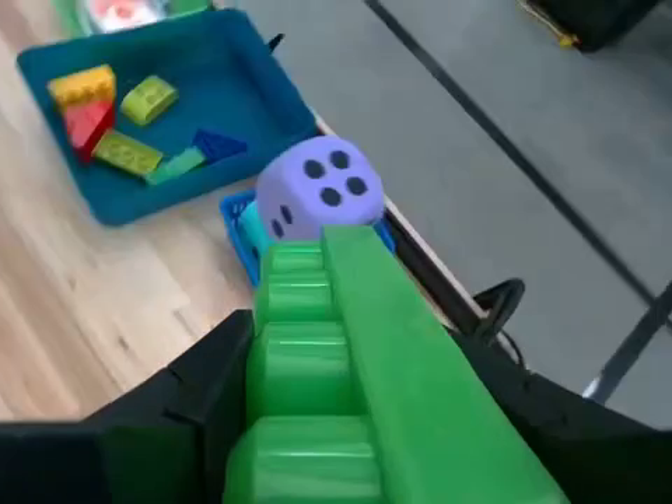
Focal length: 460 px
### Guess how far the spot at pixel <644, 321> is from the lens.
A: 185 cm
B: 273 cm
A

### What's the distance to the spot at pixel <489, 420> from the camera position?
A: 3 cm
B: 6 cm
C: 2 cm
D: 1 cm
B

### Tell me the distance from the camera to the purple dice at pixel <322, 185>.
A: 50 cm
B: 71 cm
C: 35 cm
C

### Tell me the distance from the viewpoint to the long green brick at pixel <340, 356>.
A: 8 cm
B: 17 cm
A

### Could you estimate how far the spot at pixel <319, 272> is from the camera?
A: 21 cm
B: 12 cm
B

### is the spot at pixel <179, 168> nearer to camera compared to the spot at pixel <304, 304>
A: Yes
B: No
B

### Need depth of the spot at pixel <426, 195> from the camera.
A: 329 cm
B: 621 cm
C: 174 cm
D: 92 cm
C

